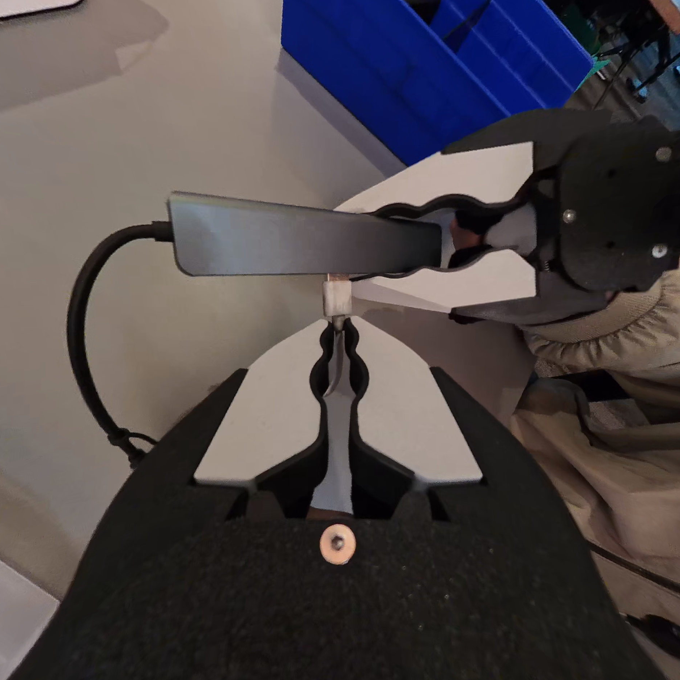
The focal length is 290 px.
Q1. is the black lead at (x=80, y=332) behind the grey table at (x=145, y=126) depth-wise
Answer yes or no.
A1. No

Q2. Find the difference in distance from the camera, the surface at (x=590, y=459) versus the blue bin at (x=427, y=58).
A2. 6.2 centimetres

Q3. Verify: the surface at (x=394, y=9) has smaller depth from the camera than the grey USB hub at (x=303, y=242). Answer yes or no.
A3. No

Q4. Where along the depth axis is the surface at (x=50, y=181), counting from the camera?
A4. 20.2 centimetres

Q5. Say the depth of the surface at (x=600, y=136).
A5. 12.6 centimetres

